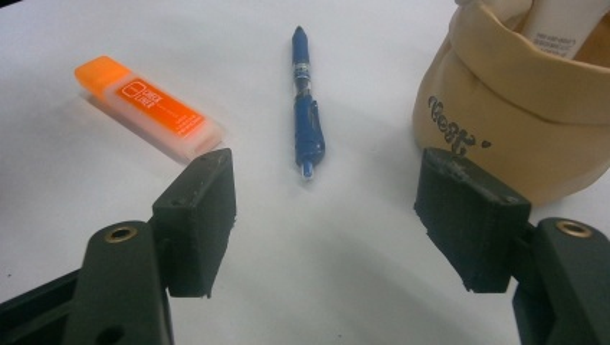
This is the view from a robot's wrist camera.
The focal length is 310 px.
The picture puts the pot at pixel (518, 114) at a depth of 4.0 inches.
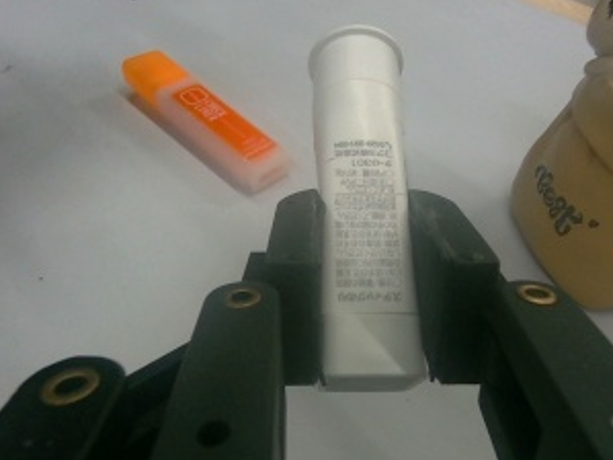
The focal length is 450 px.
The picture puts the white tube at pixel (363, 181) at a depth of 3.5 inches.
